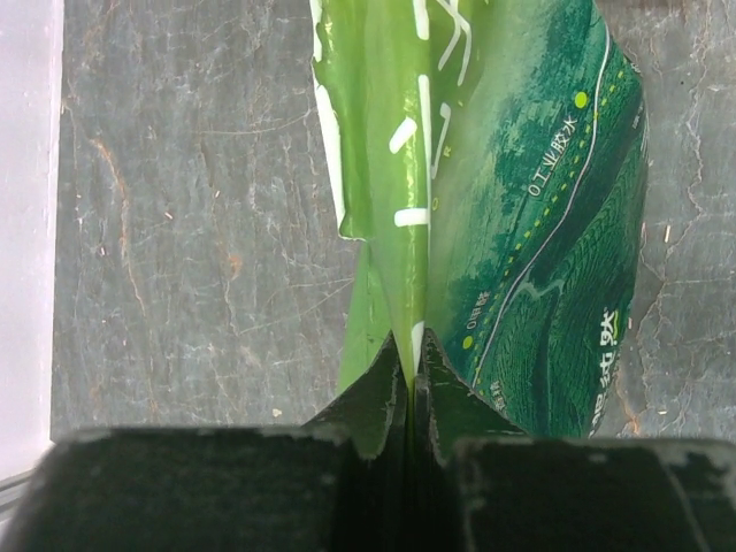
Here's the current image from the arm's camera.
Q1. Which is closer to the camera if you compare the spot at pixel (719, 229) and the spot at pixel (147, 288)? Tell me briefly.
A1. The spot at pixel (719, 229), it seems.

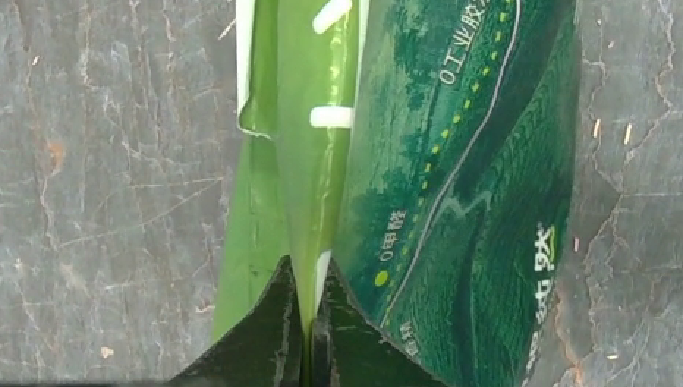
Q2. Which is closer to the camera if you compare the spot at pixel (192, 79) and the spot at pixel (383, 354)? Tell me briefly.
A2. The spot at pixel (383, 354), it seems.

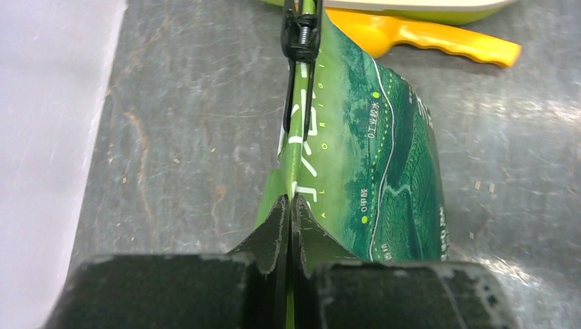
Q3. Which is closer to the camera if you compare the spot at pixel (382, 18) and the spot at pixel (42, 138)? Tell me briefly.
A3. The spot at pixel (382, 18), it seems.

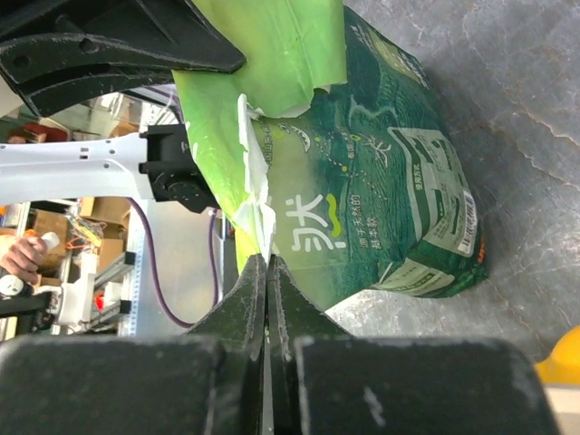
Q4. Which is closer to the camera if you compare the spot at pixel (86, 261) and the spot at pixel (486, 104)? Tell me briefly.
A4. The spot at pixel (486, 104), it seems.

